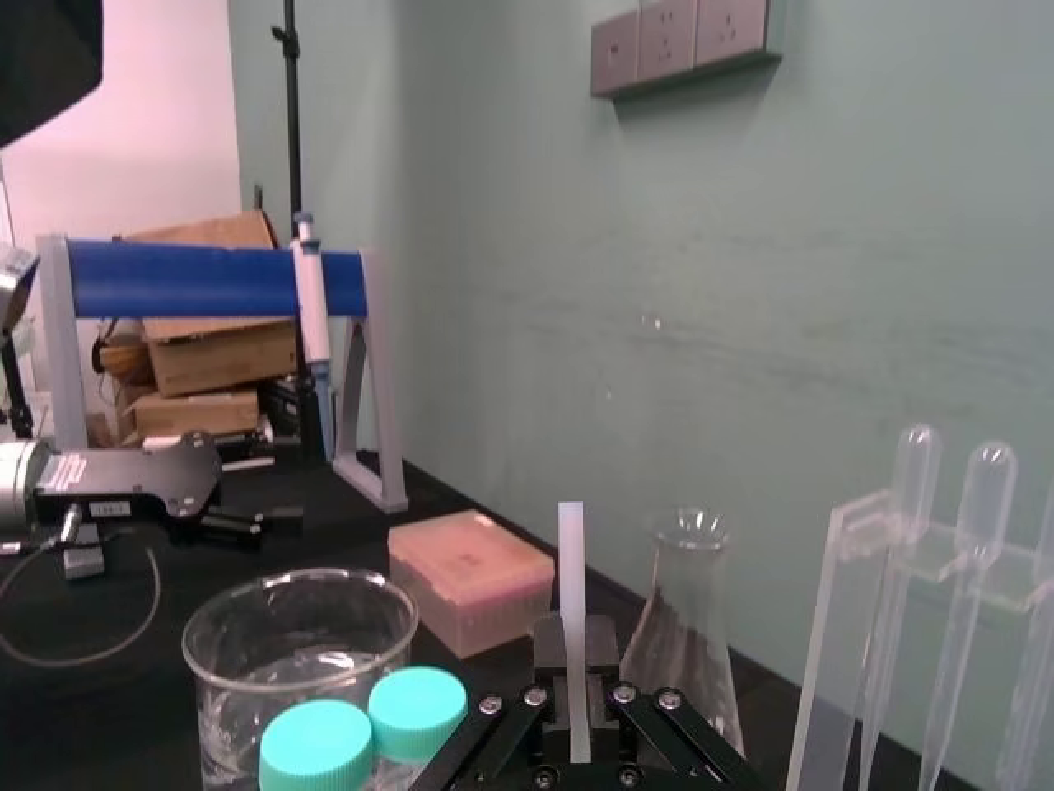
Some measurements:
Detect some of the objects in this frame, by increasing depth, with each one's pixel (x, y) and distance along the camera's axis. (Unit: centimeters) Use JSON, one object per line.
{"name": "tube with turquoise cap", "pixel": [318, 745], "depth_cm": 19.9}
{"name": "pipette", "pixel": [992, 472], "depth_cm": 20.4}
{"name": "pipette", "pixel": [918, 454], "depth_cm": 22.3}
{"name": "clear test tube rack", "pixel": [860, 542], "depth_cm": 23.4}
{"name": "glass beaker", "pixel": [257, 650], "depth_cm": 29.9}
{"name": "glass beaker", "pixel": [679, 640], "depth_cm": 30.6}
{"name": "pink pipette tip box", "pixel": [475, 584], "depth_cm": 44.8}
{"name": "pipette", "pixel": [305, 249], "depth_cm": 61.9}
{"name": "cardboard box", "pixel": [216, 414], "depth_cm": 170.3}
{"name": "cardboard box", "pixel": [213, 361], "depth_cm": 176.9}

